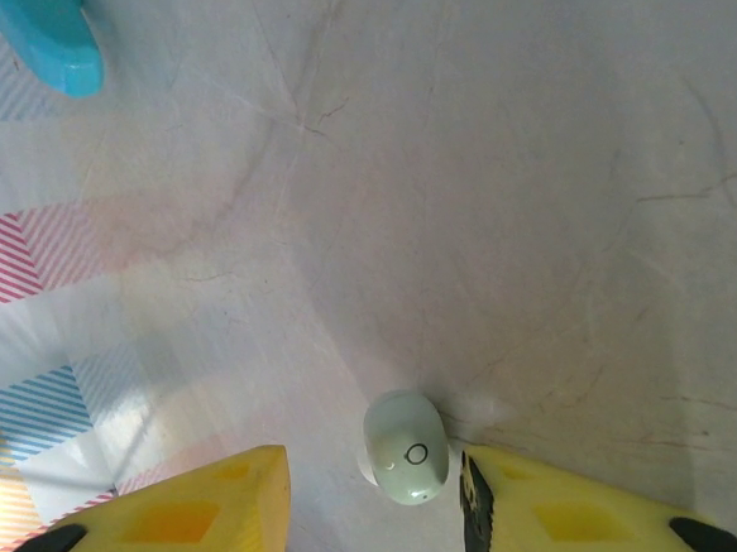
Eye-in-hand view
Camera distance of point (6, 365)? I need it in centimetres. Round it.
Somewhere near 51 centimetres.
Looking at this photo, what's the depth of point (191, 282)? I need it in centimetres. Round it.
17 centimetres, roughly.
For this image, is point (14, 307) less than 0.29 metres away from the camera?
No.
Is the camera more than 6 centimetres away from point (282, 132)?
Yes.
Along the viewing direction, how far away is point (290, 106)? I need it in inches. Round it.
Somewhere near 4 inches.
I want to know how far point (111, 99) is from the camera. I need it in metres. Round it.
Depth: 0.18 metres.
